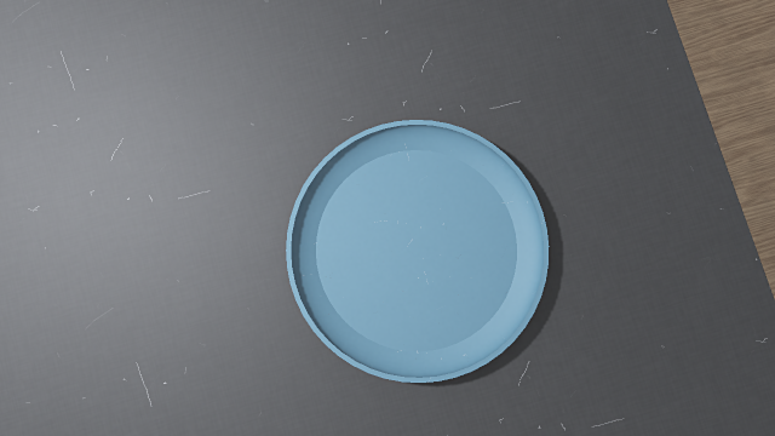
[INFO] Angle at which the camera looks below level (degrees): 84
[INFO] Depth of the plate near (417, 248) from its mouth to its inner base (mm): 11
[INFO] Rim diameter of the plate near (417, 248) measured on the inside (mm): 155
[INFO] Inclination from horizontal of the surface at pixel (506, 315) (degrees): 28
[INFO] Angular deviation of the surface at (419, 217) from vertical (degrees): 90
